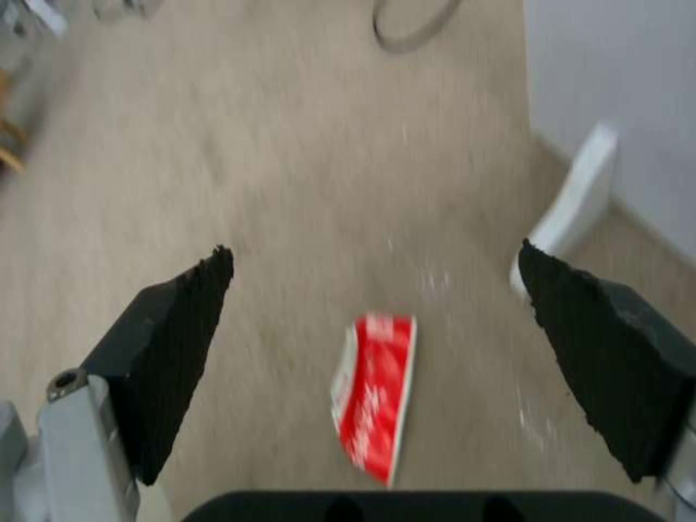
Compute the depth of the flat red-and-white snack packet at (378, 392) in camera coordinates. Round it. 46 cm
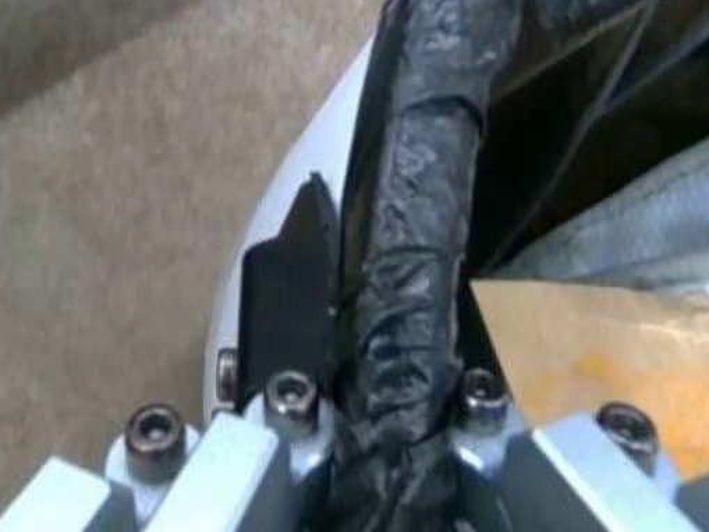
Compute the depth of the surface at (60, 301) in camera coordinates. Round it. 40 cm
